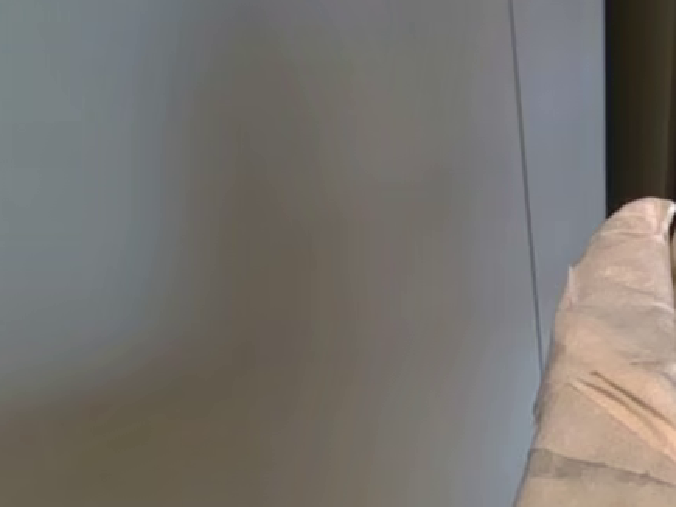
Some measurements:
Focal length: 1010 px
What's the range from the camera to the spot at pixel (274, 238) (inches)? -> Approximately 23.5 in.
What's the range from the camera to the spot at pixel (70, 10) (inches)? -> Approximately 18.3 in.
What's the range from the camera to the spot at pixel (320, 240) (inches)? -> Approximately 24.2 in.
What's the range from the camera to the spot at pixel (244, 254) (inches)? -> Approximately 23.4 in.
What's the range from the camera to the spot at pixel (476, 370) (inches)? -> Approximately 30.5 in.
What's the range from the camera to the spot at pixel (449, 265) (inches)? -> Approximately 27.0 in.
